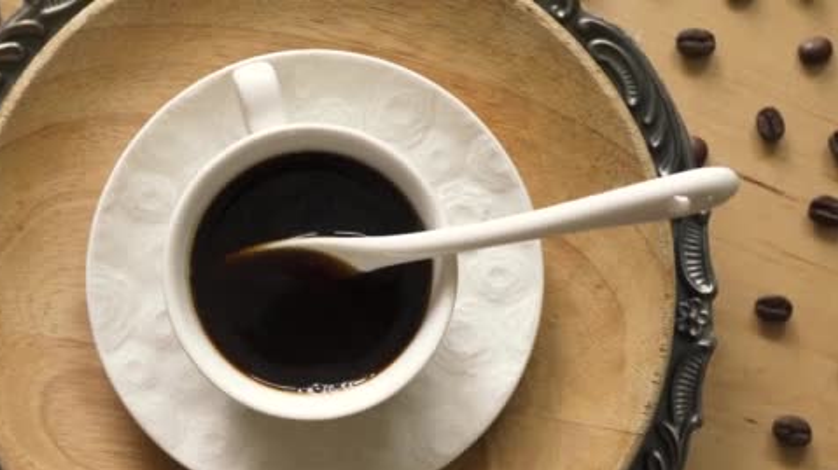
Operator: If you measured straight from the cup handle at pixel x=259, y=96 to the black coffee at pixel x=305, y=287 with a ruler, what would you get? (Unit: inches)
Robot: 2.3 inches
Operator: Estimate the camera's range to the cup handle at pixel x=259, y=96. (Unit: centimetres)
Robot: 56.3 centimetres
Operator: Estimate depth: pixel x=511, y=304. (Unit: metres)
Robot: 0.591 metres
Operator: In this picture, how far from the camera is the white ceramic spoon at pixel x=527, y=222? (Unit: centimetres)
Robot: 53.0 centimetres
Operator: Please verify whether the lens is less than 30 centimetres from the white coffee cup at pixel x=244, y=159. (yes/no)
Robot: no
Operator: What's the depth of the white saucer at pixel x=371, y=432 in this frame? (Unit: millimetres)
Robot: 591 millimetres
